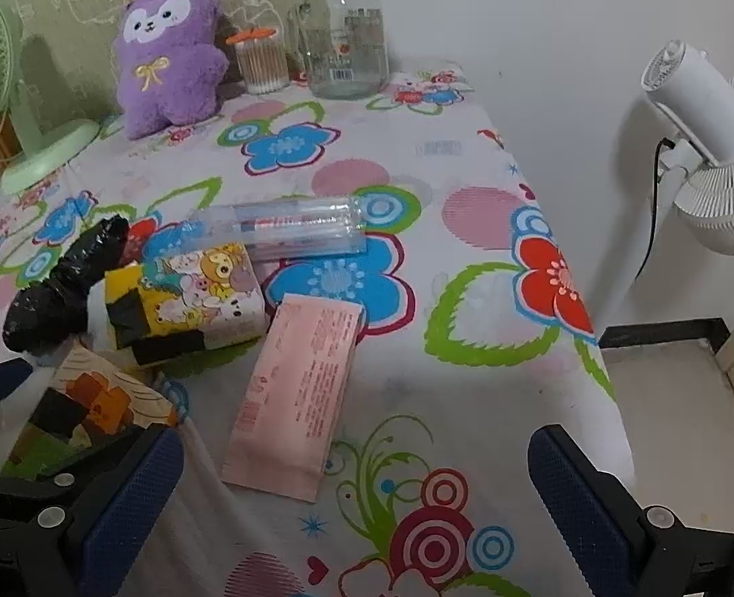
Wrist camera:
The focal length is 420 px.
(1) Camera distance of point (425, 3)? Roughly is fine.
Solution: 0.42 meters
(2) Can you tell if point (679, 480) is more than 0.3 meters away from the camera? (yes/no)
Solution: Yes
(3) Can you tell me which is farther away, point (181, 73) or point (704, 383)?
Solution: Point (704, 383)
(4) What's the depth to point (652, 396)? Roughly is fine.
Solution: 0.90 meters
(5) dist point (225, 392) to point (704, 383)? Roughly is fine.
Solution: 1.27 meters
